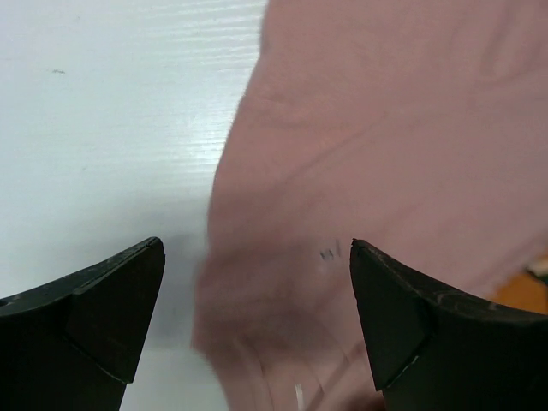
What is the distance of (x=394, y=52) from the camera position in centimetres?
19.5

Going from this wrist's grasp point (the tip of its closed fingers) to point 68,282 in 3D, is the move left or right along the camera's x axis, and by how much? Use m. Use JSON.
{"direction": "left", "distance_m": 0.050}

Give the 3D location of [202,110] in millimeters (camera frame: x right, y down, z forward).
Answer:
(-38, -57, 195)

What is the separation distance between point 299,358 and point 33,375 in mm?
163

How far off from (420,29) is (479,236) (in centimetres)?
13.0

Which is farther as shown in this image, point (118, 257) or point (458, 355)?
point (118, 257)

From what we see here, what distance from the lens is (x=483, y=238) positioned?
20.7 centimetres

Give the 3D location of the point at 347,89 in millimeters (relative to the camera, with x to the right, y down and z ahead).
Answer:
(47, -70, 196)

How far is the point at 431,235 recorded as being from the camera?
0.674ft

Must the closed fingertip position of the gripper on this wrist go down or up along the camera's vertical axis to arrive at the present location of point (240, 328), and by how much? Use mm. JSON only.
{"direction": "down", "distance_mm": 54}

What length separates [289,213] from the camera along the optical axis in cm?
19.7

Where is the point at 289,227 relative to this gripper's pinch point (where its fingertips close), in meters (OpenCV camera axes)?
(0.018, -0.006, 0.048)

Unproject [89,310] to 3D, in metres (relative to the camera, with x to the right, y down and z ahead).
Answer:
(-0.047, 0.027, 0.089)

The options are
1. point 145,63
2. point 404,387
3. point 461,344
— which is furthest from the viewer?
point 145,63

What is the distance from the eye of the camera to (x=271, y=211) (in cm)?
19.6

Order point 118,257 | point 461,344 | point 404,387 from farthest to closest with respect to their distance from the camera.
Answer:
point 118,257
point 404,387
point 461,344

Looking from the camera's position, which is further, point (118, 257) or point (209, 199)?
point (209, 199)

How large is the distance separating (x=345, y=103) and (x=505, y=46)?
107 millimetres

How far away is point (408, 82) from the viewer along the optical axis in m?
0.198

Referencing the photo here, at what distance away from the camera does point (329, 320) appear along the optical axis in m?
0.205

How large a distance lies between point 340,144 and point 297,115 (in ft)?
0.100

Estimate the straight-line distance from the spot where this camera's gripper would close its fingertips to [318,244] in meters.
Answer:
0.062

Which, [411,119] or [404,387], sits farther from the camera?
[411,119]

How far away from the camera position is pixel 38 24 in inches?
7.37

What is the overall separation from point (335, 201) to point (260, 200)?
0.145 feet

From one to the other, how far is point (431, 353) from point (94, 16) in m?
0.226

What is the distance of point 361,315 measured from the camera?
0.130 meters
